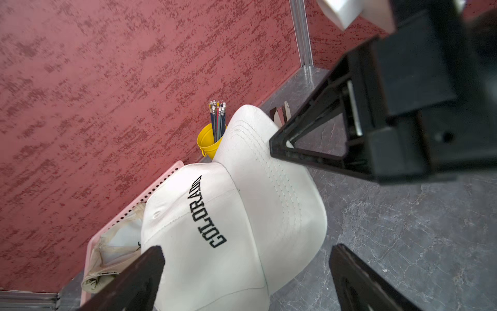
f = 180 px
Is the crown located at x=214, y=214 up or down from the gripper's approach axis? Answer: You'd move down.
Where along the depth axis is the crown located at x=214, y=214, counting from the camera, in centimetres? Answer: It's 17.0 cm away.
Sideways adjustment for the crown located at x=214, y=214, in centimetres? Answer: It's 3.1 cm left.
